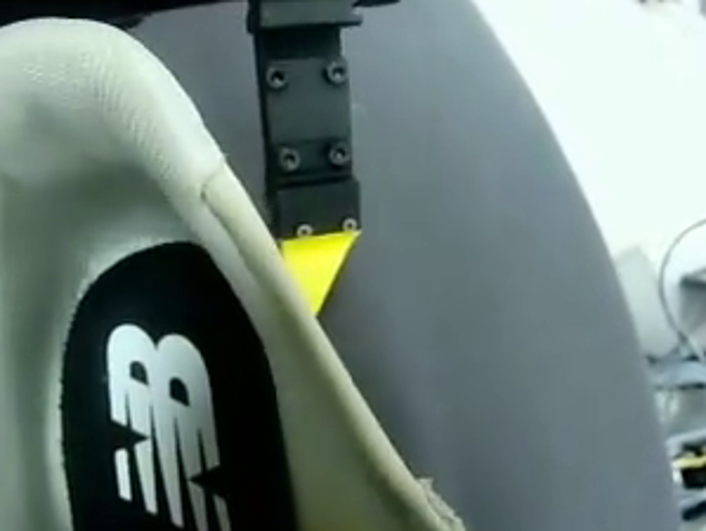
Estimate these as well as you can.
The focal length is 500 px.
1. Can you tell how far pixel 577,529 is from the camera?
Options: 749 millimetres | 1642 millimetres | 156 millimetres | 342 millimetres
156 millimetres
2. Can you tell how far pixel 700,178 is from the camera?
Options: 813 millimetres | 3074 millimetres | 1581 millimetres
1581 millimetres
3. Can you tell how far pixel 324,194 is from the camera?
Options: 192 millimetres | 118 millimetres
118 millimetres
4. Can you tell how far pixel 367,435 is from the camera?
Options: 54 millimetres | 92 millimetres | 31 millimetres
92 millimetres
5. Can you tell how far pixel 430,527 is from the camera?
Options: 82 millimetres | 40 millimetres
82 millimetres
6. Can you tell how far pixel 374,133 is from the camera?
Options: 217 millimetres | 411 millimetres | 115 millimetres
217 millimetres
